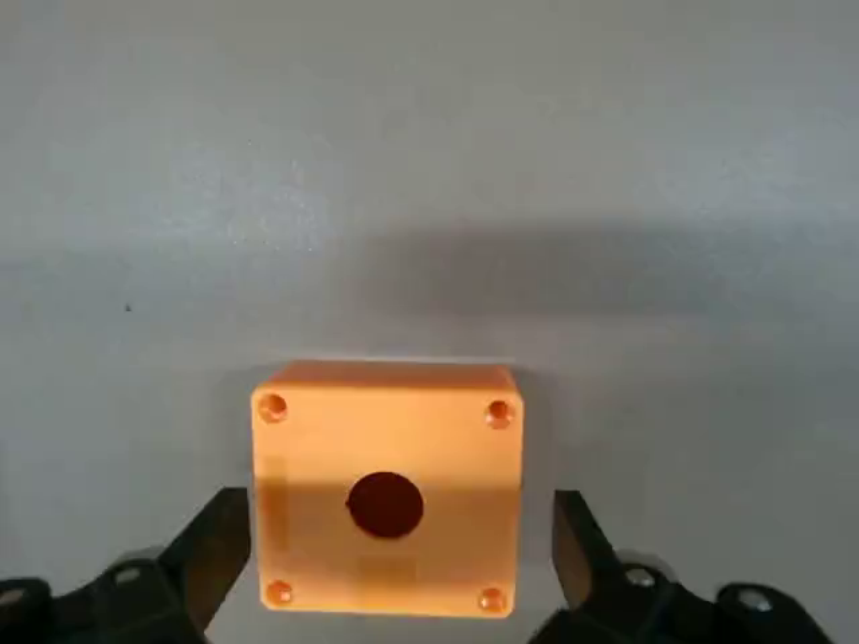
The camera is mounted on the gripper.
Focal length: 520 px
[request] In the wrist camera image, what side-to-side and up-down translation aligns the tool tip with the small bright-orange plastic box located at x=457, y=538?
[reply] 1.6 centimeters right and 1.0 centimeters down.
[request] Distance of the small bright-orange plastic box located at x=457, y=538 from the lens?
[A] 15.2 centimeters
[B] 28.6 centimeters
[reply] [A] 15.2 centimeters
